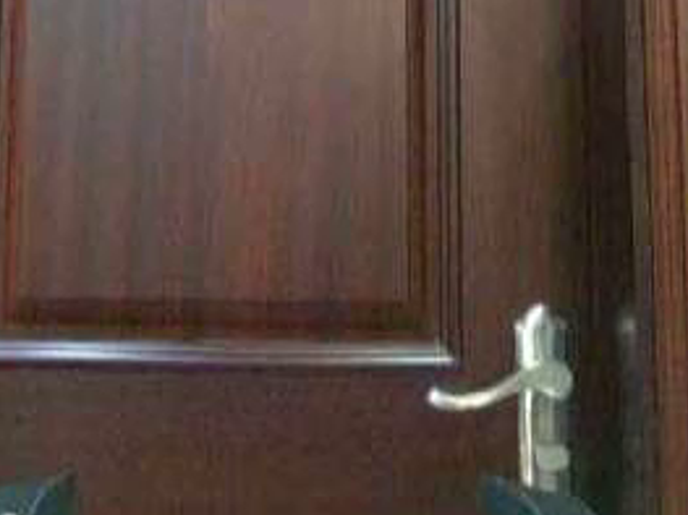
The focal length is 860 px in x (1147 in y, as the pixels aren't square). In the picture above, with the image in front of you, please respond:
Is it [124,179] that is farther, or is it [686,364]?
[124,179]

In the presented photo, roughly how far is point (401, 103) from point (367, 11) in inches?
2.83

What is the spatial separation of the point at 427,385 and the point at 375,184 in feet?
0.47

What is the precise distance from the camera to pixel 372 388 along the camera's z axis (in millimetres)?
765

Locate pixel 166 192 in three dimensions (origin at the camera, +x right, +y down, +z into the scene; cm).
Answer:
(-16.4, -4.6, 76.7)

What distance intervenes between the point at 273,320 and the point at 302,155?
11.6 cm

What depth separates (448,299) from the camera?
30.47 inches

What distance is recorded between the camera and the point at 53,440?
29.31 inches

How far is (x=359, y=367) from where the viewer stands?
766 mm

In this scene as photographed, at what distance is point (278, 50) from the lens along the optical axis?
78.2 cm

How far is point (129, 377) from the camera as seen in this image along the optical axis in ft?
2.47

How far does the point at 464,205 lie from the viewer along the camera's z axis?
78.0 cm

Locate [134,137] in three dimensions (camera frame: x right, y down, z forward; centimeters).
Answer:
(-19.5, -8.4, 76.8)

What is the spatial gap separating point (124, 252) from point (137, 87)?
0.12 m

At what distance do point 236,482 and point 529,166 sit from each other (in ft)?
1.10

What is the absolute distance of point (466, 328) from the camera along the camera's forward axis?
77.3cm

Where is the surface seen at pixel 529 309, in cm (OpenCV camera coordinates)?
(16.0, 3.3, 77.5)

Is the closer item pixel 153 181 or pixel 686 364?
pixel 686 364

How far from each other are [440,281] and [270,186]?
165mm

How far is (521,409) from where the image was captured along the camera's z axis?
762 millimetres

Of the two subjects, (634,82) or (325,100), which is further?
(325,100)
